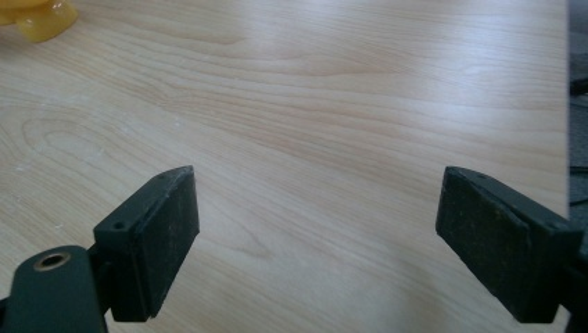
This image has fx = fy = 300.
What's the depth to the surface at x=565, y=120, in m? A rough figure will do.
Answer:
About 0.15m.
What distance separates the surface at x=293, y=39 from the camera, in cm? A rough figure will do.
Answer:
The depth is 21cm.
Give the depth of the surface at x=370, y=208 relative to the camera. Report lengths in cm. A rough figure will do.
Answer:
That's 13cm.
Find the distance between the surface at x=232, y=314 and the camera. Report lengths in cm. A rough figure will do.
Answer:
11cm or so.
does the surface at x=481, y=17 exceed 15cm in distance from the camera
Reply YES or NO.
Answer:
YES.
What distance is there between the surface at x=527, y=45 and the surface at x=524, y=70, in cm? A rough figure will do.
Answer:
Looks like 3cm.
